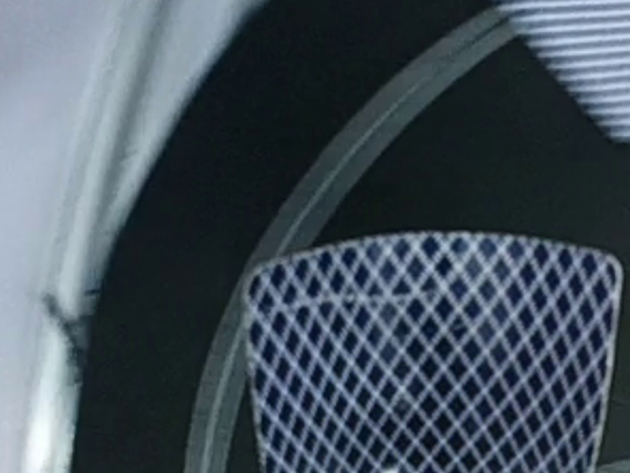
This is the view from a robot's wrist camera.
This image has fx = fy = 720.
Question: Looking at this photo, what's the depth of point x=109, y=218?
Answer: Roughly 253 millimetres.

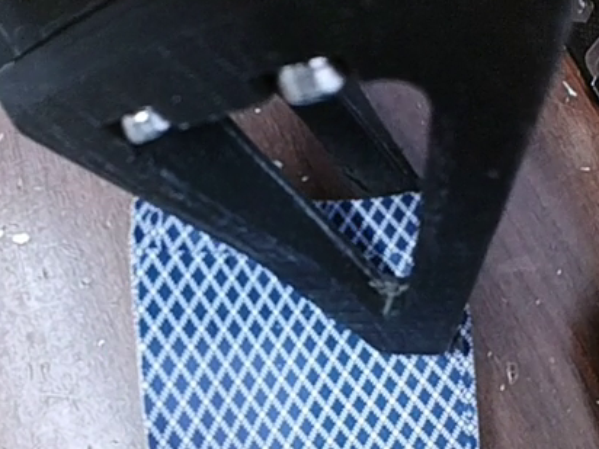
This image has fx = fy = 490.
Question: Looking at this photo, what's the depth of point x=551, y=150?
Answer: Roughly 126 millimetres.

